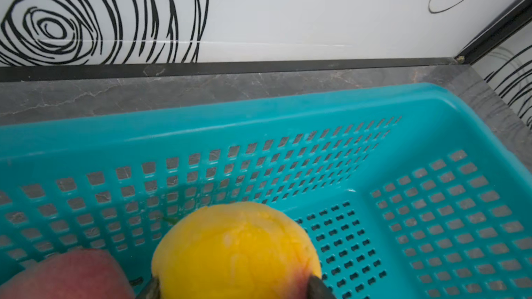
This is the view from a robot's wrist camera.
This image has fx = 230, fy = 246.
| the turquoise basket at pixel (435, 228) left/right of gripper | Right. |
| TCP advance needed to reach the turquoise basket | 85mm. |
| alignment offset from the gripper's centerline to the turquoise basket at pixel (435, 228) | 168mm right, then 50mm down. |
